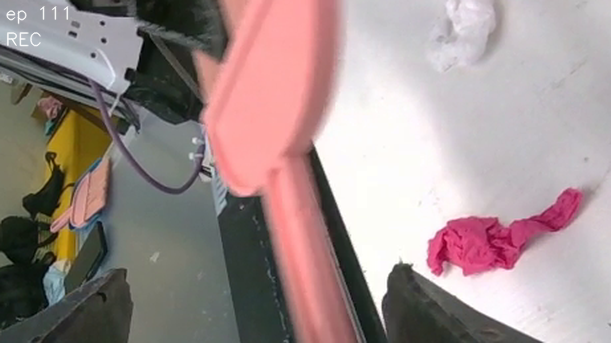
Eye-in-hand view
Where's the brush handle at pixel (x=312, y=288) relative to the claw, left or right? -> right
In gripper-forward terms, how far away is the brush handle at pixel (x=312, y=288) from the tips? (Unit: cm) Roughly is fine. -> 1
